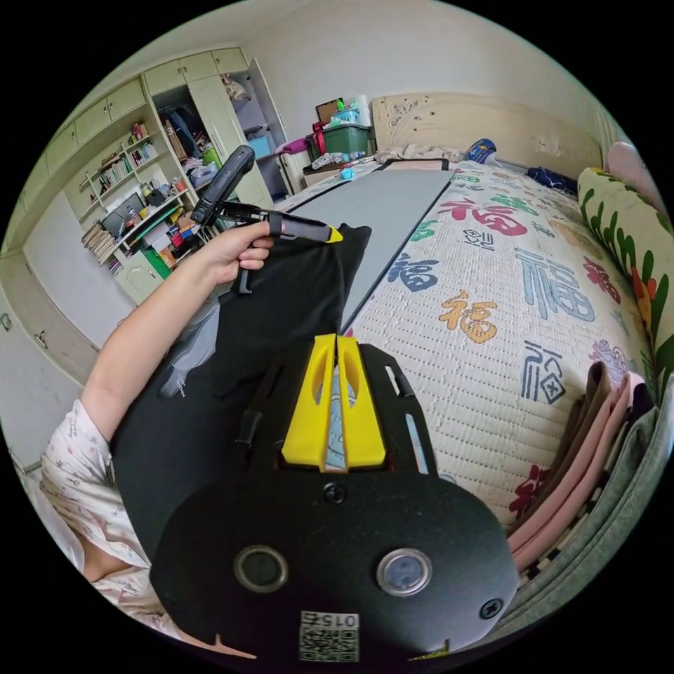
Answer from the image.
**Question:** how far away is pixel (222, 241) from pixel (347, 351)
(in inches)
**Answer:** 9.8

**Question:** depth of pixel (347, 351)
(in inches)
**Answer:** 4.2

**Question:** 6 inches: is pixel (222, 241) farther than that from the camera?
**Answer:** yes

**Question:** Report the point-to-point distance between pixel (308, 308) and pixel (347, 273). (in inches)
**Answer:** 3.1

**Question:** In terms of distance to the camera, which is greater: pixel (359, 420) or pixel (347, 273)?
**Answer:** pixel (347, 273)

**Question:** Quick one: depth of pixel (308, 308)? (in inches)
**Answer:** 10.3

**Question:** Pixel (494, 462) — depth? (in inches)
**Answer:** 4.8

